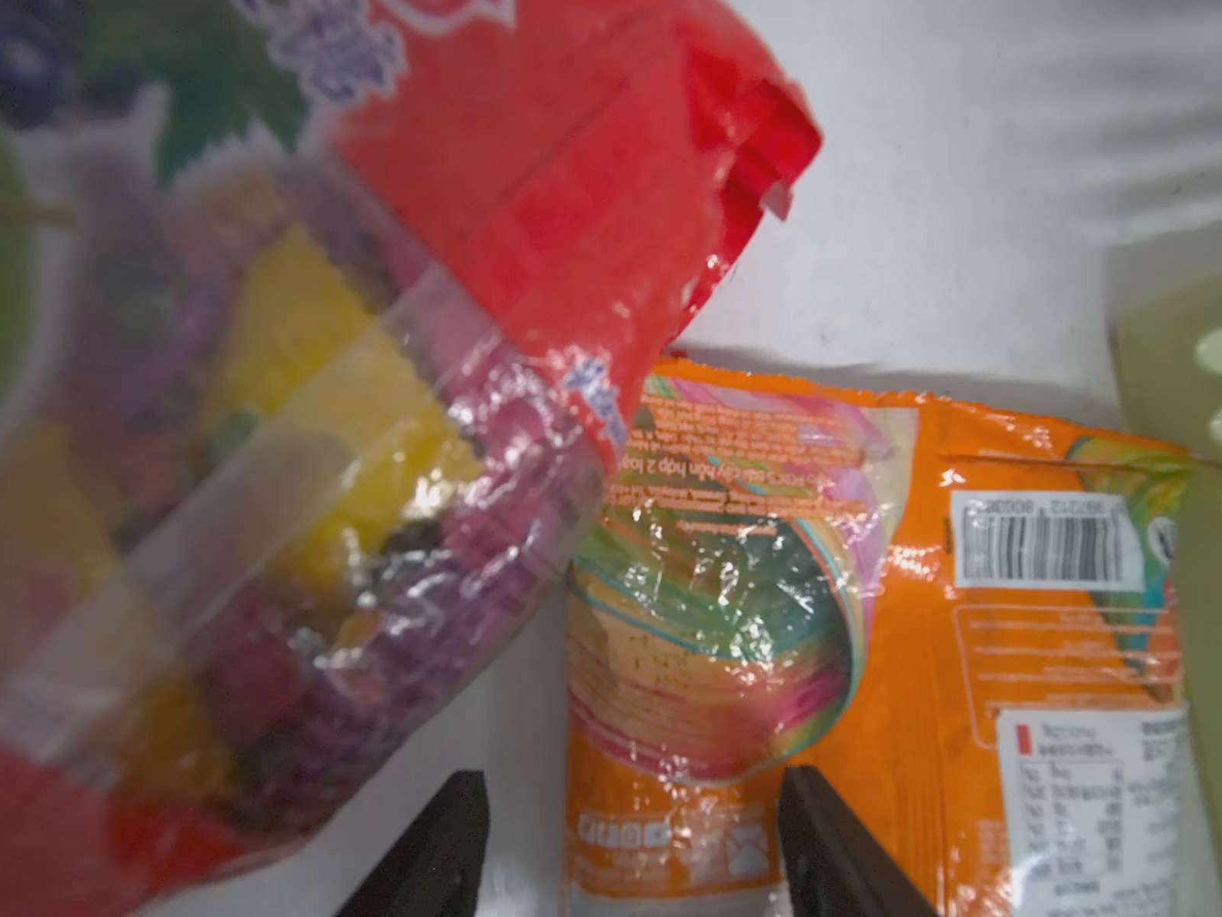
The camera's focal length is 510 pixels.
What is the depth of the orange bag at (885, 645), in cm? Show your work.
Physical size ≈ 11.9 cm
Opposite edges: (570, 635), (1179, 656)
Apparent size = √((1179 − 570)² + (656 − 635)²) = 609 px
Distance from the camera = focal length × physical size / apparent size = 510 × 11.9 / 609 = 10.0 cm
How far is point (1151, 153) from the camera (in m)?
0.132
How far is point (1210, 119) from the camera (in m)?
0.135
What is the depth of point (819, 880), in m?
0.077
